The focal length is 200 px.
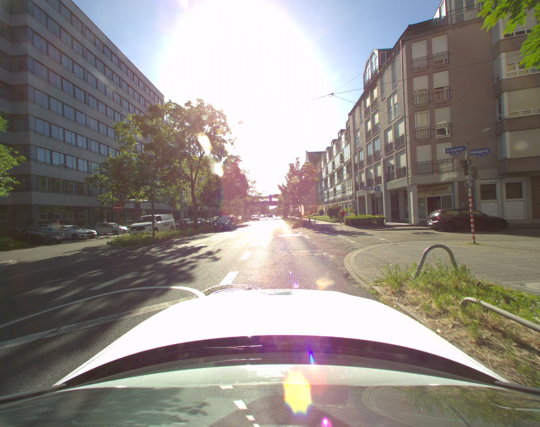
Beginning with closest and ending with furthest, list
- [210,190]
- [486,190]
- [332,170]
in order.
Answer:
[486,190] → [210,190] → [332,170]

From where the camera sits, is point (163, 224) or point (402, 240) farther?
point (163, 224)

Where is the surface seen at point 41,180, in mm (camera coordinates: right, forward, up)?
(-31213, 27195, 4231)

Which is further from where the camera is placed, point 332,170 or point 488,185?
point 332,170

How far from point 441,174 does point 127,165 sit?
23821 mm

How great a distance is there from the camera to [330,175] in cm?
4451

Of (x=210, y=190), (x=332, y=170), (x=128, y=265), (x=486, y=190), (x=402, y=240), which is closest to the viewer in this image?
(x=128, y=265)

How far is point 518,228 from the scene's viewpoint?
43.0 feet

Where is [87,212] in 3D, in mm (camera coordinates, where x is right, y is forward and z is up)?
(-30529, 33074, -47)

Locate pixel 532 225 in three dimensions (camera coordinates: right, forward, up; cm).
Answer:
(1731, 1353, -84)

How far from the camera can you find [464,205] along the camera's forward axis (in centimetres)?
1576

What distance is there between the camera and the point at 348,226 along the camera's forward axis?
19.0 meters

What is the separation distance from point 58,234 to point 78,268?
15.8 meters

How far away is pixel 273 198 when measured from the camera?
7682 cm

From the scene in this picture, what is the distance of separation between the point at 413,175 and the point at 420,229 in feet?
15.2

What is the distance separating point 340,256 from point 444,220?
10737mm

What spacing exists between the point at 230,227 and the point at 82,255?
45.7ft

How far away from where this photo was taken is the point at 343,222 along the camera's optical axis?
22.4 metres

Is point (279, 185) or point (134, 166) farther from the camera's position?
point (279, 185)

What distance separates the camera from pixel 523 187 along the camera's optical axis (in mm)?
14796

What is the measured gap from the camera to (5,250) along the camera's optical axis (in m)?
14.1

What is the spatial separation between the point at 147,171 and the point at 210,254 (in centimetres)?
1026

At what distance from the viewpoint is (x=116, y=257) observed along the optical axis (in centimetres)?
836
